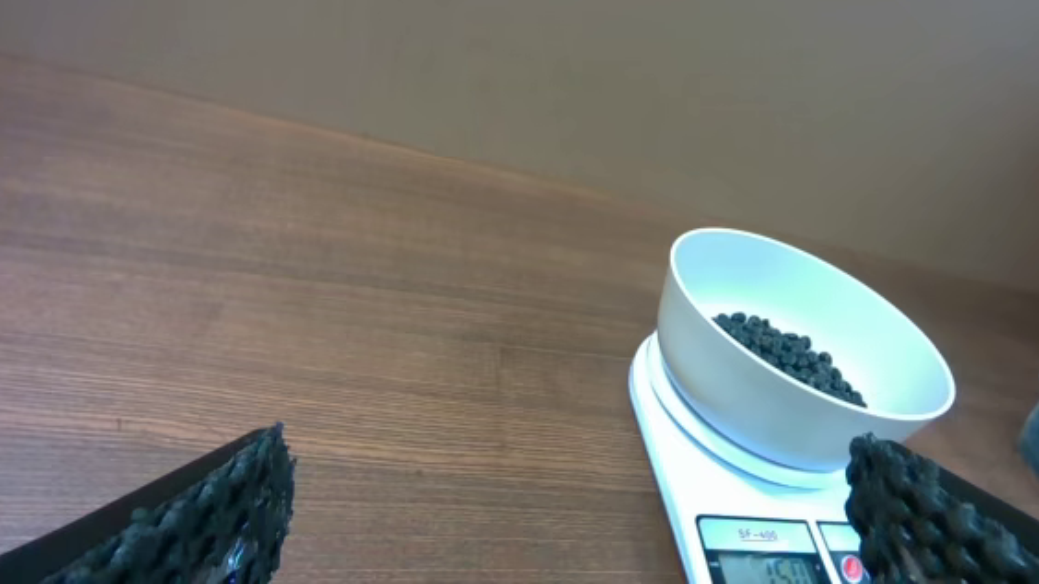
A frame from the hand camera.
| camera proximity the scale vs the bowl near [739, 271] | scale |
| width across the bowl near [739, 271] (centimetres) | 14 |
